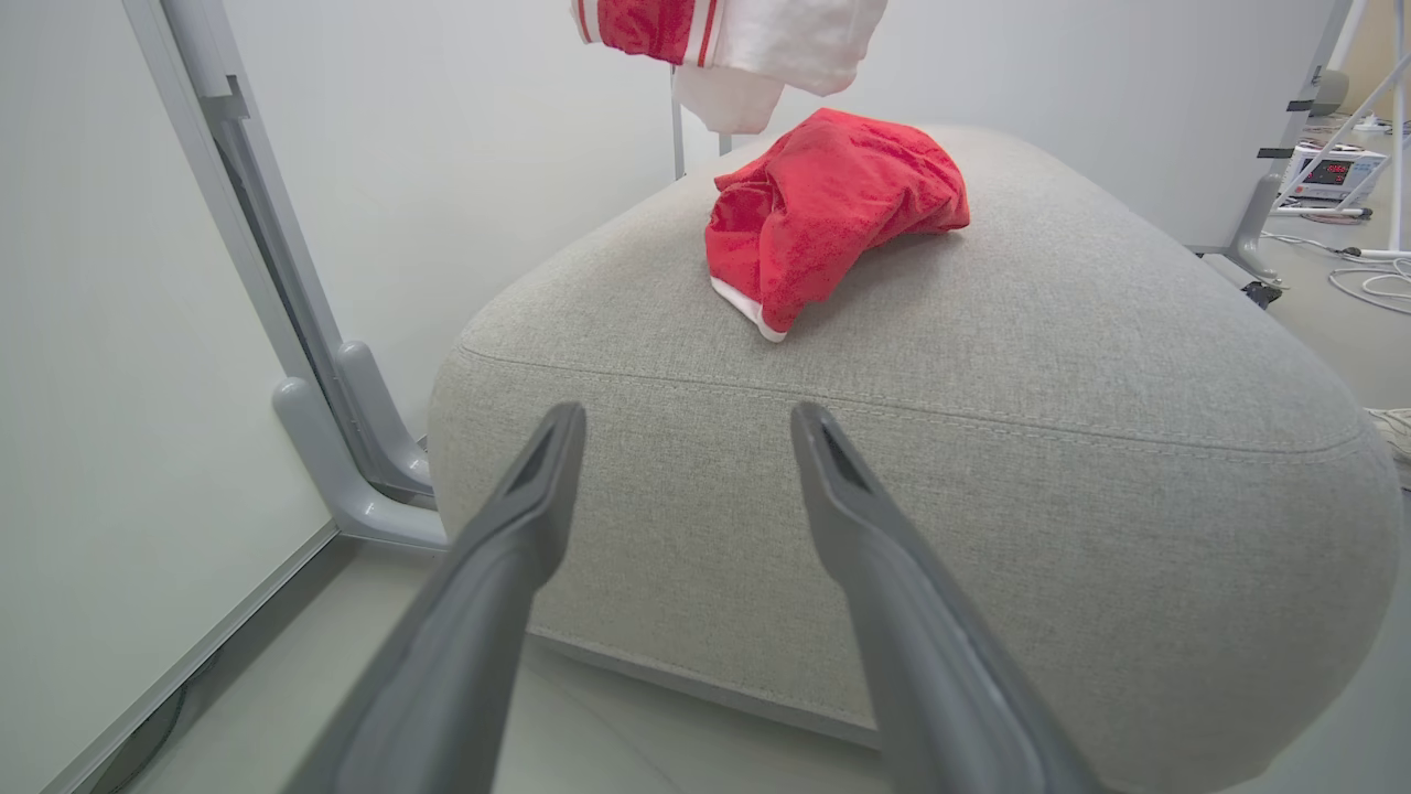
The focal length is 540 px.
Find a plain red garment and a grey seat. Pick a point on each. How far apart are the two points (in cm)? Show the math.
Plain red garment: pixel (854, 183), depth ~ 26.6 cm
Grey seat: pixel (1124, 453), depth ~ 22.7 cm
Gap in the image plane ~ 16.8 cm
Depth gap = 26.6 - 22.7 = 3.9 cm
Total distance = sqrt(gap in the image plane**2 + depth gap**2) = sqrt(16.8**2 + 3.9**2) = 17.2 cm
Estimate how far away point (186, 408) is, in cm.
42.4
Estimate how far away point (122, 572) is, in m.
0.39
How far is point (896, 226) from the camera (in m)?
0.29
